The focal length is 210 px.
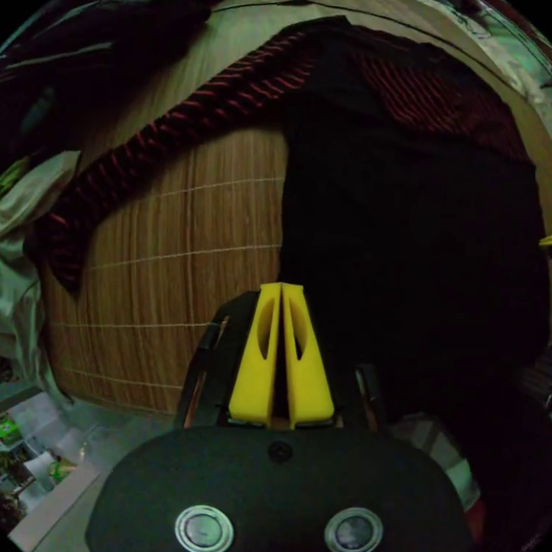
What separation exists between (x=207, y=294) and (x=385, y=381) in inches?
9.38

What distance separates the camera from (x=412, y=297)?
8.33 inches

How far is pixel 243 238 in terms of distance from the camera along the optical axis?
224 mm

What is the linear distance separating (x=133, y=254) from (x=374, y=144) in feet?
1.103

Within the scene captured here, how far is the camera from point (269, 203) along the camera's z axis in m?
0.226

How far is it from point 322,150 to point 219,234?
0.514 feet

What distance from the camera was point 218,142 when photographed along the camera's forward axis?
230 millimetres

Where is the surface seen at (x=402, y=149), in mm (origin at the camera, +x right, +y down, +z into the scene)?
(168, -172, 217)

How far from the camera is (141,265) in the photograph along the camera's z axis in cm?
22.7

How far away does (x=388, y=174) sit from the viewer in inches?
8.53

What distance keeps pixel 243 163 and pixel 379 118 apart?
0.199 meters

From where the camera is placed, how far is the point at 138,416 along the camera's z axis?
218 mm

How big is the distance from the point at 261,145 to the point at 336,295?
0.201 metres

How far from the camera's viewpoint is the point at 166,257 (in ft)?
0.742

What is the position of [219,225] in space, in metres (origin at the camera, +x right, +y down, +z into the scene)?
(-0.064, -0.058, 0.226)

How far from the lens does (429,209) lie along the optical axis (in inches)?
8.48

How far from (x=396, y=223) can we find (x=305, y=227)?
0.361ft

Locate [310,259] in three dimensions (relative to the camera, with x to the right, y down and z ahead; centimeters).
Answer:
(3.6, -1.7, 21.4)
